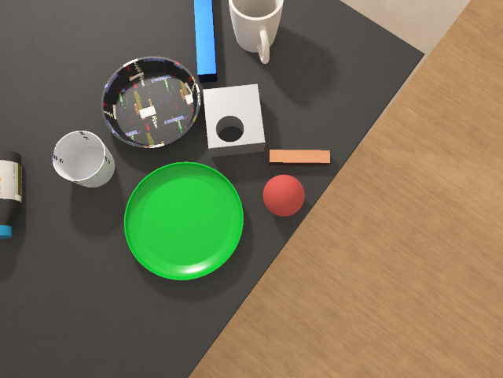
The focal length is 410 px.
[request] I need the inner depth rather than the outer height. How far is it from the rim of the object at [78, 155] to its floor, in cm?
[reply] 4.8
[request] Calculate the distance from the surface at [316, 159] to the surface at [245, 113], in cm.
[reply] 12.0
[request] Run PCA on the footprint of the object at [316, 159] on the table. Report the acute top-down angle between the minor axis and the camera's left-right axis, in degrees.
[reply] 90
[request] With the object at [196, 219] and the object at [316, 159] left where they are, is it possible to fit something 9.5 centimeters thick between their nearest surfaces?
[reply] Nope
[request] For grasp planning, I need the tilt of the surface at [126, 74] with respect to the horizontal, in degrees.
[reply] 68
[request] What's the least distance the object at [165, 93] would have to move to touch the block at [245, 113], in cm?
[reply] 0.5
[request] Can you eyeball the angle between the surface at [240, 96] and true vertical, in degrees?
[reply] 90
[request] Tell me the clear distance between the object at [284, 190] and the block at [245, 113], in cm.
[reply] 4.9
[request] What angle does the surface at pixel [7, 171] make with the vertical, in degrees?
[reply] 40
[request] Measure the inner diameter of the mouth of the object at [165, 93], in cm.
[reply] 13.7
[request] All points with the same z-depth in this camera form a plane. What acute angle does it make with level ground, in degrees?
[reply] 14
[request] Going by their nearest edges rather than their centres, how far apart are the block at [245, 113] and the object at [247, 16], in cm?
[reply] 3.4
